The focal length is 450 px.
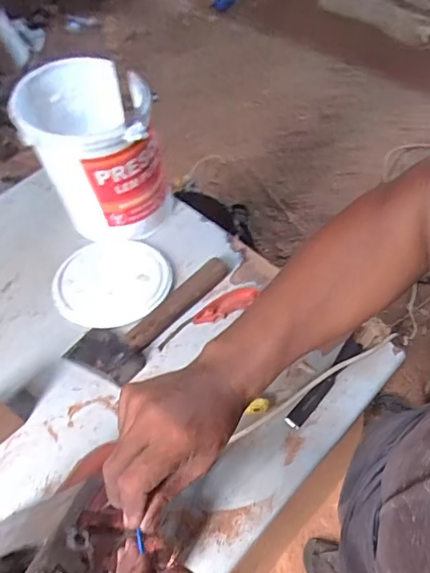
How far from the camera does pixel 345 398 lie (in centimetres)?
64.0

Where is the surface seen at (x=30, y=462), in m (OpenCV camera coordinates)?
(-0.246, 0.248, 0.636)

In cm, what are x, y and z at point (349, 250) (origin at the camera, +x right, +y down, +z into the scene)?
(11.9, -2.6, 40.2)

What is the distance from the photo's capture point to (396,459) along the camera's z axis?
15.08 inches

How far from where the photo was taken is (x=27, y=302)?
2.636ft

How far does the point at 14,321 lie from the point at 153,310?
21.2 centimetres

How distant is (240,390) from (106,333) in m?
0.404

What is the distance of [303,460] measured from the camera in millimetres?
587

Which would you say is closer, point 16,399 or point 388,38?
point 16,399

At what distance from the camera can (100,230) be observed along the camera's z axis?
0.871 meters

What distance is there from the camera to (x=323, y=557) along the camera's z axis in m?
1.097

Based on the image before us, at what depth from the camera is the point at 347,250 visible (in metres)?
0.402

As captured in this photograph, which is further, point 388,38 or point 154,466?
point 388,38

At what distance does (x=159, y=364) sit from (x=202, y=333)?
8.6 cm

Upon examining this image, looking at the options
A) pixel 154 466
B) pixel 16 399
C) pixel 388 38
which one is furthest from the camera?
pixel 388 38

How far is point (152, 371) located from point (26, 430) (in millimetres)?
185

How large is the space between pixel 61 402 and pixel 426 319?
3.836ft

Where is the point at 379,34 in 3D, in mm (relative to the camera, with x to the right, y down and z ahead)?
(867, -1204, 2598)

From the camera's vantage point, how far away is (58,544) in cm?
37.6

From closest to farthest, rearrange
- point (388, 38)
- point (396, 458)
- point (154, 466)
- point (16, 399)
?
1. point (154, 466)
2. point (396, 458)
3. point (16, 399)
4. point (388, 38)

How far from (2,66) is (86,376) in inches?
86.01

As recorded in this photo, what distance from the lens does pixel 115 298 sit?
76.9cm
